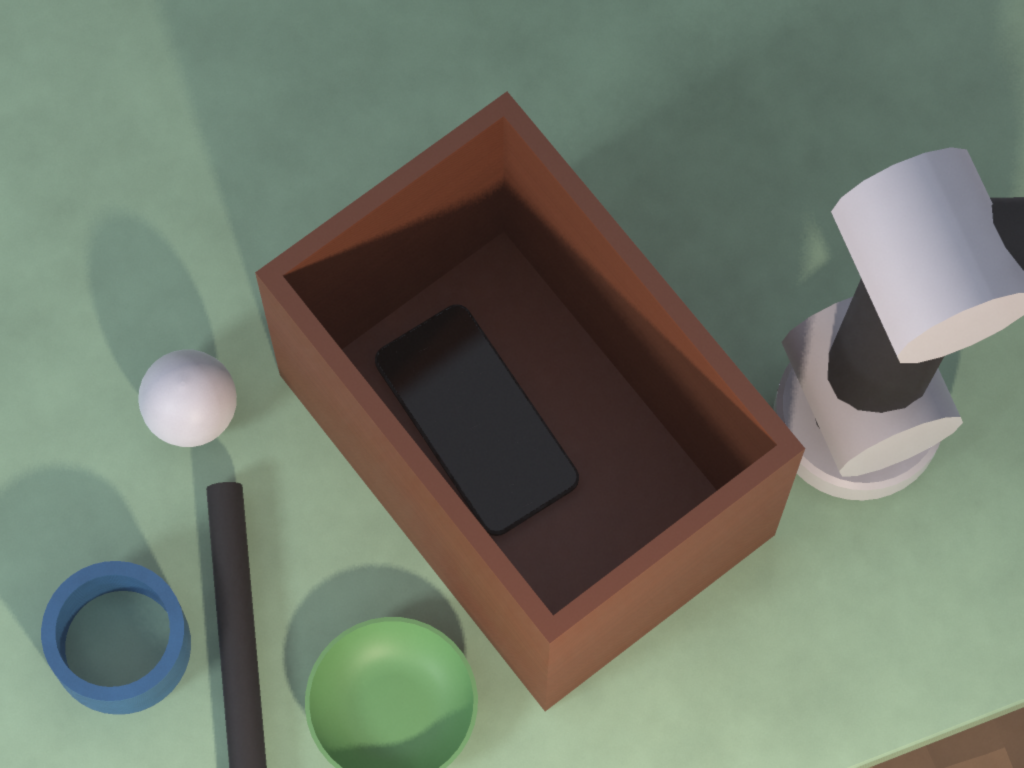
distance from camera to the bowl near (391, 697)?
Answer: Around 2.05 m.
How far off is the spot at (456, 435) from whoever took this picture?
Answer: Around 2.09 m.
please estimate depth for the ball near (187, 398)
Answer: Around 2.04 m.
